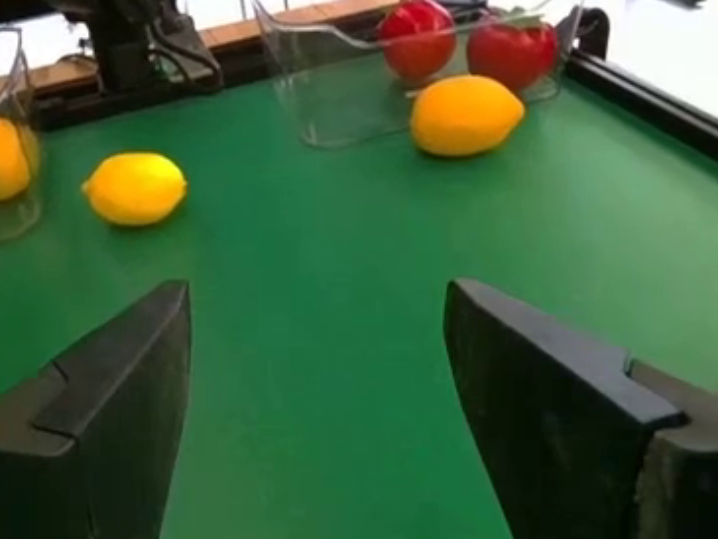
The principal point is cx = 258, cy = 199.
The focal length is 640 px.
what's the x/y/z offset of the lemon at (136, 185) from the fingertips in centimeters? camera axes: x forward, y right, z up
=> [32.0, -10.3, 2.5]
